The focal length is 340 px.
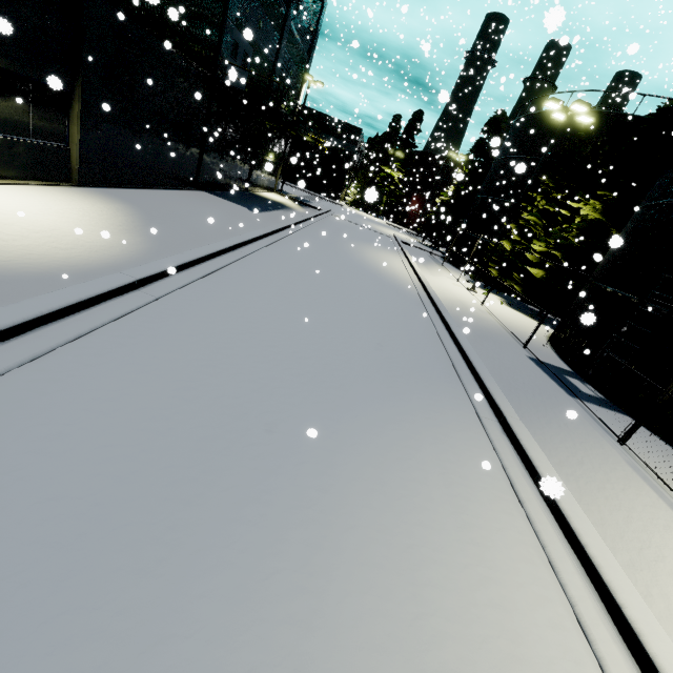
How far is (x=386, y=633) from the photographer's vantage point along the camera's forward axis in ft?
8.96

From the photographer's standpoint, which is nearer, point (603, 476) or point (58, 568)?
point (58, 568)

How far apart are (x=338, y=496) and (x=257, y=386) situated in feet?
6.60

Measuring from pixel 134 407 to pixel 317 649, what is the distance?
2971 millimetres

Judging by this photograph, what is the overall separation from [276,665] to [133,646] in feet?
3.11

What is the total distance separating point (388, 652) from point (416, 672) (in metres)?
0.24

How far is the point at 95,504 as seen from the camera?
2.83m

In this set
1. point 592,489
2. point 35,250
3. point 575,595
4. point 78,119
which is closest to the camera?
point 575,595

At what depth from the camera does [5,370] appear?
3.63m

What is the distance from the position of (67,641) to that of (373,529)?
2.52m

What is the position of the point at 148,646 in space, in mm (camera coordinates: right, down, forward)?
(-1225, 2020, 2195)

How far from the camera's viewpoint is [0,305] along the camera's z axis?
4.93 m

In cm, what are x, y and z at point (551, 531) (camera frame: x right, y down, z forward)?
(278, 252, 434)

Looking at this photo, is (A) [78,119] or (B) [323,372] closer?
(B) [323,372]

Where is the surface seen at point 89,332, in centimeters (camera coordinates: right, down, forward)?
(-348, -5, 474)

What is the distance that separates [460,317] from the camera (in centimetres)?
1424

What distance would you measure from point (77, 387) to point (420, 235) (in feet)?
192

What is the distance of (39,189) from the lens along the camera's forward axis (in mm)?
9086

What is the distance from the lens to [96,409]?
3662 mm

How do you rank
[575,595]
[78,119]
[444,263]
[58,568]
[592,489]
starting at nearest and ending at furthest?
[58,568] < [575,595] < [592,489] < [78,119] < [444,263]

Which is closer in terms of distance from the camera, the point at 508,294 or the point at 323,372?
the point at 323,372

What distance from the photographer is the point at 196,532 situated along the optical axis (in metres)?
2.91

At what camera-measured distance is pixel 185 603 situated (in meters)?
2.46
